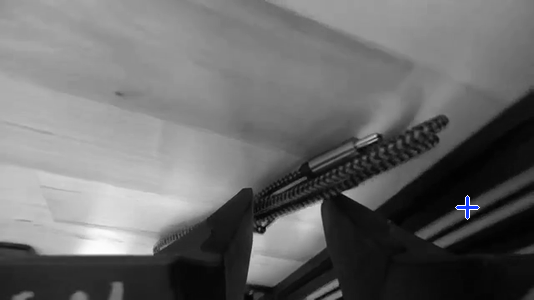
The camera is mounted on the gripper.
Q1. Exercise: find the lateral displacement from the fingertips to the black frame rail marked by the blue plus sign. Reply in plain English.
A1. For the black frame rail marked by the blue plus sign: 60 mm right.

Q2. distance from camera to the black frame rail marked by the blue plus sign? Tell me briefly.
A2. 93 mm or so.

